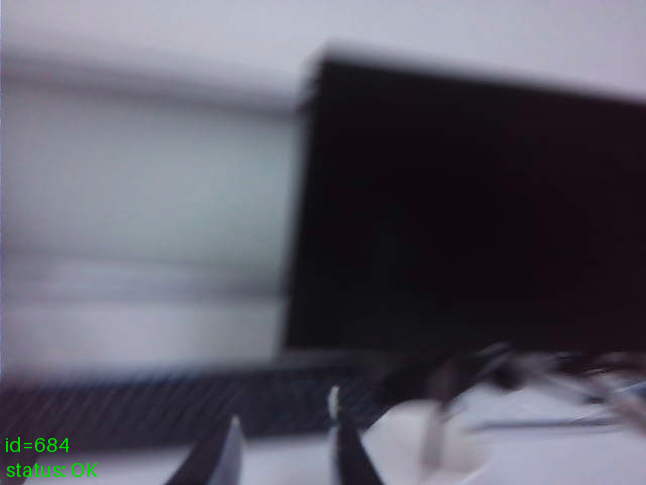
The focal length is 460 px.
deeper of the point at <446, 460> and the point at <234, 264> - The point at <234, 264>
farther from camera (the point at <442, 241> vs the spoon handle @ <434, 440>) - The point at <442, 241>
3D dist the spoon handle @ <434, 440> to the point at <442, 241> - 22.4 centimetres
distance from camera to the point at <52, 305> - 63.1 centimetres
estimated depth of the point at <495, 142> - 50.4 centimetres
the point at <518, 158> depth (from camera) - 51.4 centimetres
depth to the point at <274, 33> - 61.1 centimetres
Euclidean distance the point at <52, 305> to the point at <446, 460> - 54.8 centimetres
